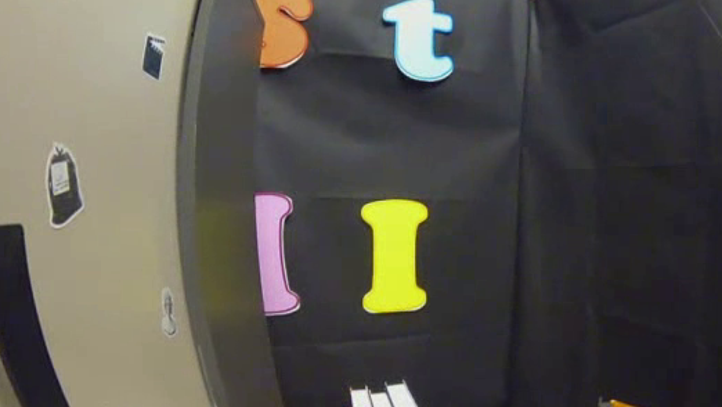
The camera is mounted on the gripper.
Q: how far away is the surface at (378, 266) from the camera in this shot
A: 1047 mm
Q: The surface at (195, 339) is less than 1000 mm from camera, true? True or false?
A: true
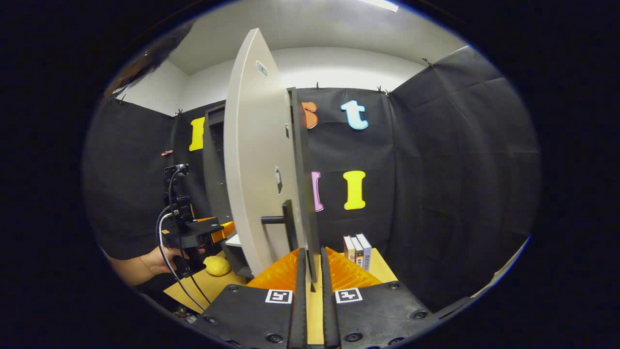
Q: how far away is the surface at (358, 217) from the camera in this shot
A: 1068 mm
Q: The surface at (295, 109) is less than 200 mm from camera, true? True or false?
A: false
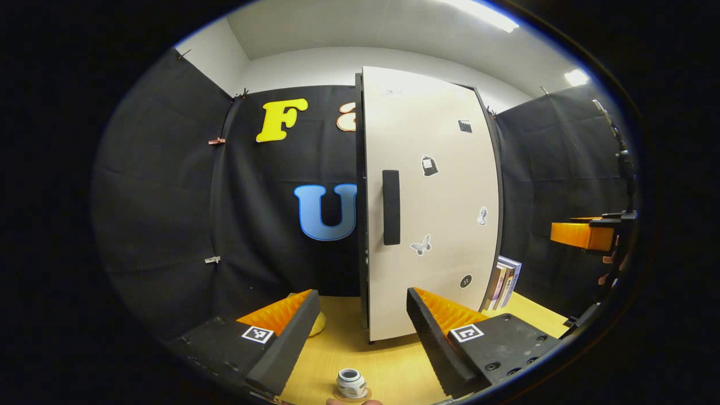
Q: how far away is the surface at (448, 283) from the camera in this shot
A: 342 mm
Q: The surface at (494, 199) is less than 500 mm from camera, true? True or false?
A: true
